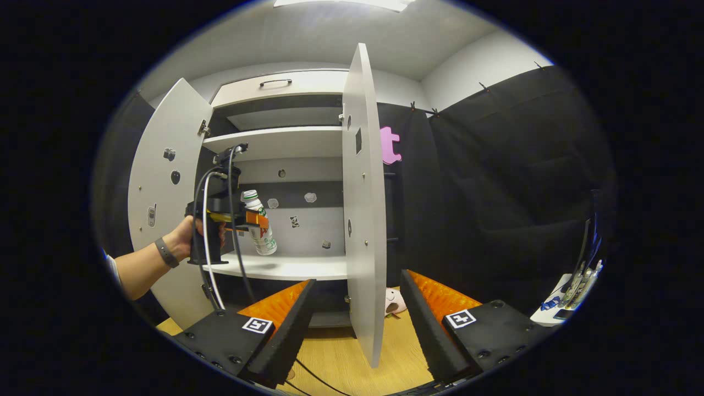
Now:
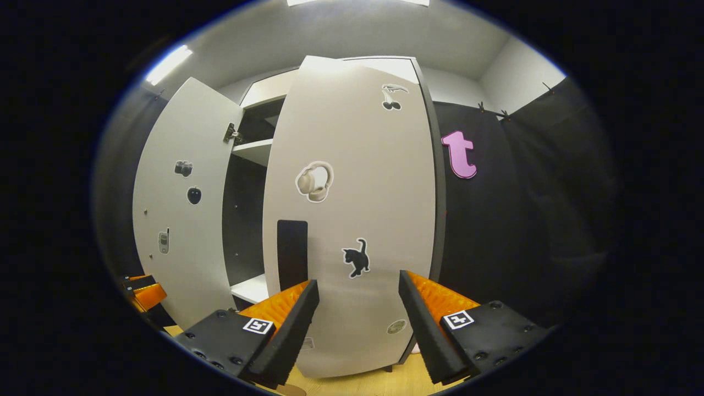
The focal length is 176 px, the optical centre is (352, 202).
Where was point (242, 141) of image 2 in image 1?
[210, 135]
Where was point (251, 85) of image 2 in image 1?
[219, 87]
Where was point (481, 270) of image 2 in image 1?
[415, 242]
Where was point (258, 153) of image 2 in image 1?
[220, 146]
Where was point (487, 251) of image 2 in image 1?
[417, 225]
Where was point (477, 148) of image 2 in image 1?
[403, 140]
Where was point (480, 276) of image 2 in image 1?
[415, 247]
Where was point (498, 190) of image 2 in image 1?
[422, 174]
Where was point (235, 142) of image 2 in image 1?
[205, 135]
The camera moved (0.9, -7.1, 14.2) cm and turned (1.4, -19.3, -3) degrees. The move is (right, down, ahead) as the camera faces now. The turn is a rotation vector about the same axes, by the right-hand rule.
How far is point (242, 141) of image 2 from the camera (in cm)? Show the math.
In image 1: (210, 135)
Lens distortion: too large to triangulate
Depth ≈ 39.7 cm
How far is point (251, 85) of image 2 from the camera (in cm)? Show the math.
In image 1: (219, 87)
Lens distortion: too large to triangulate
Depth ≈ 37.1 cm
